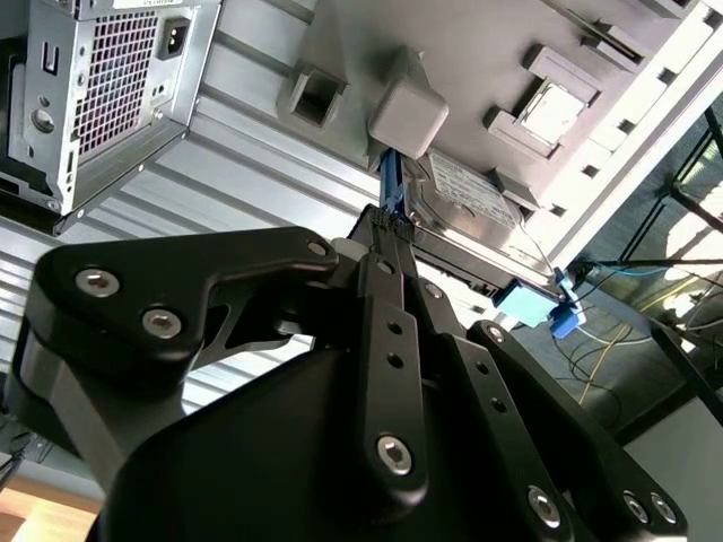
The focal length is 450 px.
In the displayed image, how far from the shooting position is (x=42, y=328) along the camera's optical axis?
6.9cm

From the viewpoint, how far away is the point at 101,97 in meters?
0.23

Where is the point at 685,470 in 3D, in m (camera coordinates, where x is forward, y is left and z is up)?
(1.522, -1.120, -0.694)

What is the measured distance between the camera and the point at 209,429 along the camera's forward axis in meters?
0.06

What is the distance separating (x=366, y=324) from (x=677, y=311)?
5.555 feet

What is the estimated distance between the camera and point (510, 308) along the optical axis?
0.24m

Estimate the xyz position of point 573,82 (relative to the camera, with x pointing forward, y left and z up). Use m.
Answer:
(0.308, -0.148, 0.129)

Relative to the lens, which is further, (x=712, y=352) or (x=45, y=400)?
(x=712, y=352)

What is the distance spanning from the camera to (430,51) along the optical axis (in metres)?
0.31

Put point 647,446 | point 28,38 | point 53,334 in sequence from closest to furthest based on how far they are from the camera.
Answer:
point 53,334 → point 28,38 → point 647,446

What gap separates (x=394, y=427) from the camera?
0.07 metres

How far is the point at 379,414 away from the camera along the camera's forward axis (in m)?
0.07

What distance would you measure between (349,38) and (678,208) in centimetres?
130.6

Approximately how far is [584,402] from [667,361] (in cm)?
31.9

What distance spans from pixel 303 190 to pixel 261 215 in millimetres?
45

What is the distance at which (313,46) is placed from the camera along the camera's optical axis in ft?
1.03

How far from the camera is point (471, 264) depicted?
22.9cm

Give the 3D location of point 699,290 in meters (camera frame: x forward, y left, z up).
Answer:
(1.385, -1.066, -0.069)

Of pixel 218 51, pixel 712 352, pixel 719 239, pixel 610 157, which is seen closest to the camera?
pixel 218 51

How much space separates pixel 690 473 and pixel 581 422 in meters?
1.89

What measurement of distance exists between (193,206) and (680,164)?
1301mm

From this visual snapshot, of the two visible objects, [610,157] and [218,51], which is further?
[610,157]

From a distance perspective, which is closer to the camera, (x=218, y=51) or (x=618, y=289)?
(x=218, y=51)
